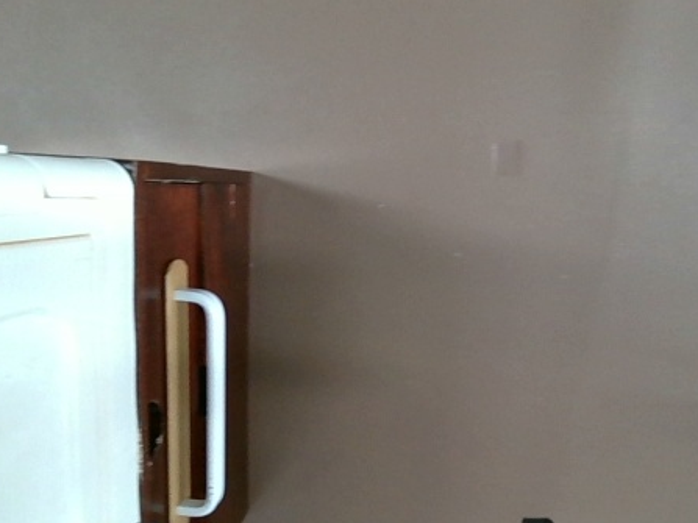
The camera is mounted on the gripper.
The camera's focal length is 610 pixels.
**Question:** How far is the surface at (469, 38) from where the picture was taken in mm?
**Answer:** about 517 mm

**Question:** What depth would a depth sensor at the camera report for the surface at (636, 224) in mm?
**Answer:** about 511 mm

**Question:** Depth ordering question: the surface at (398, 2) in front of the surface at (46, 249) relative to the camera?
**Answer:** no

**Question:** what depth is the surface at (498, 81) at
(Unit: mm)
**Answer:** about 517 mm

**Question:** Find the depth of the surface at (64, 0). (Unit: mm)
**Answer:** about 574 mm

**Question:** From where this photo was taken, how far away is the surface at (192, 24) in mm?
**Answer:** about 556 mm

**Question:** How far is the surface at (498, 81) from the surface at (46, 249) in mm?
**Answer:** about 379 mm

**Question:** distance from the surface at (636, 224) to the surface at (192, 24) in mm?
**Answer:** about 424 mm

